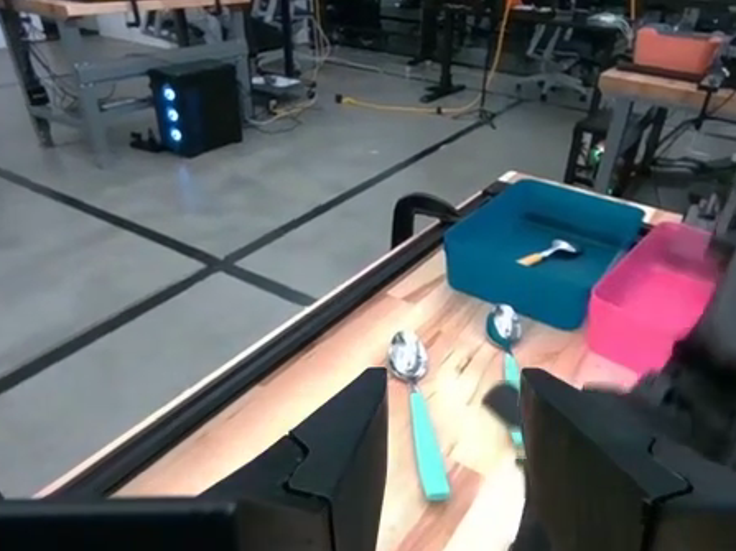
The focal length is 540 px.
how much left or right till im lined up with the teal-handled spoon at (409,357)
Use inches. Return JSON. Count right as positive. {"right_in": -0.3}
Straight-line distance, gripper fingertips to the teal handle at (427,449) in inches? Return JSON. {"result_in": 13.2}
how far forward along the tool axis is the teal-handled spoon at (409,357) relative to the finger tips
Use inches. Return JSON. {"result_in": 14.7}
